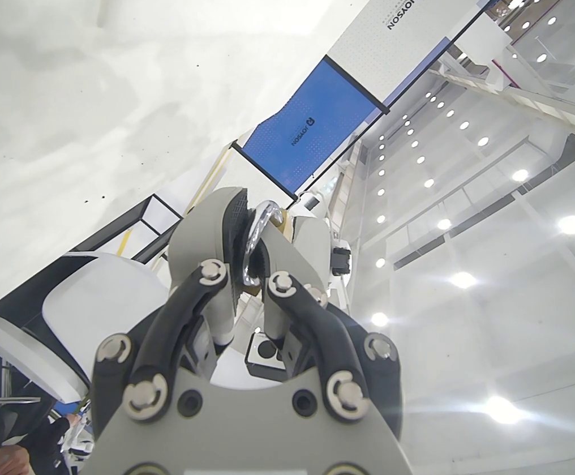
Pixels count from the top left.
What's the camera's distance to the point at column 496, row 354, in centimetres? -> Looks like 536.7 cm.
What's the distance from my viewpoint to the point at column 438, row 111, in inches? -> Approximately 348.0 in.
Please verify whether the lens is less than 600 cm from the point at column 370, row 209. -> no
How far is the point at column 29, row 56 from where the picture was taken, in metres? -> Around 0.075 m.
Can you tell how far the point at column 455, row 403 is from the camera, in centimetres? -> Roughly 555.1 cm from the viewpoint.
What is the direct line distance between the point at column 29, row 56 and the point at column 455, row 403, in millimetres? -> ~7173 mm
